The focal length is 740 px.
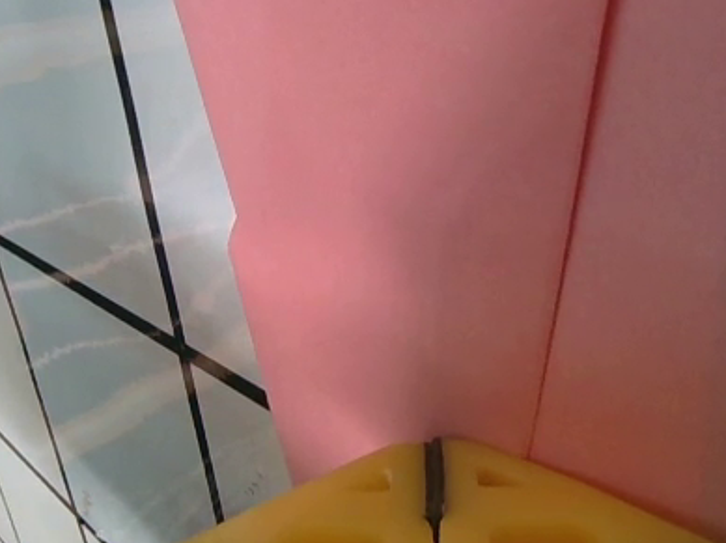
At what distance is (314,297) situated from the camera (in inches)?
4.01

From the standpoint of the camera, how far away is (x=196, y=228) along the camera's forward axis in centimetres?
12.2

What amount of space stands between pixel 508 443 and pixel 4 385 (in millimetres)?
227

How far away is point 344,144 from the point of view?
8.6cm

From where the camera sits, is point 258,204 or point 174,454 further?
point 174,454

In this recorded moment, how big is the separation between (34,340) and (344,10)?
17.2 cm

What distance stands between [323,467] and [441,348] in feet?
0.13

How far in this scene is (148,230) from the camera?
0.14m

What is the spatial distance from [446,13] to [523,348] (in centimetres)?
3.5

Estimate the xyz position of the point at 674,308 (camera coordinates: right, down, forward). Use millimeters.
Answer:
(27, 3, 63)

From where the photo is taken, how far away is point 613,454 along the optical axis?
0.07 metres

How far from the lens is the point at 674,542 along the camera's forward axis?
0.07 metres

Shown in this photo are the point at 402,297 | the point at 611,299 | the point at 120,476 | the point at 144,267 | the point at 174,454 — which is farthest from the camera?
the point at 120,476

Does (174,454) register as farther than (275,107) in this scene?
Yes

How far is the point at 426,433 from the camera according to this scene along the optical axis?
3.76 inches

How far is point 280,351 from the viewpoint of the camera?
114 millimetres

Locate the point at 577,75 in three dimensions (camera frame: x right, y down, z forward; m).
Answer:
(0.018, -0.017, 0.061)

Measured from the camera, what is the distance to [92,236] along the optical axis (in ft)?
0.51

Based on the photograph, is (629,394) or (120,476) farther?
(120,476)

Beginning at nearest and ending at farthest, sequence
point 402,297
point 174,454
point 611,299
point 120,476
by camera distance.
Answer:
1. point 611,299
2. point 402,297
3. point 174,454
4. point 120,476

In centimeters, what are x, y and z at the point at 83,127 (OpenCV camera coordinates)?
(-5.2, -2.7, 13.9)

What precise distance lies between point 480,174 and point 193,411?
0.321 ft

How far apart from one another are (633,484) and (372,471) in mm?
28
